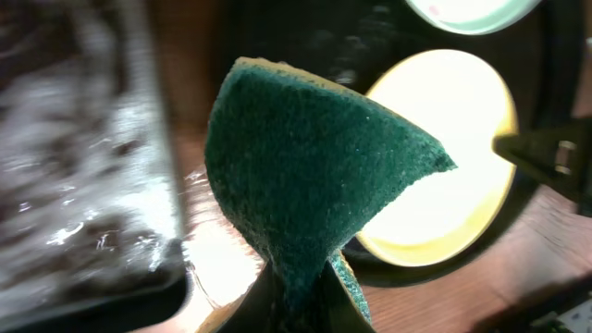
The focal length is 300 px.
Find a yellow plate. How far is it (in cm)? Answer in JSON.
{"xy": [442, 88], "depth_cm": 26.2}
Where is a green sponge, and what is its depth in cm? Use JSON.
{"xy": [315, 155], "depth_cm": 8.0}
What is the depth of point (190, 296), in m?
0.210
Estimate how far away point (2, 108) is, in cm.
15.7
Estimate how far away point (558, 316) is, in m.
0.383
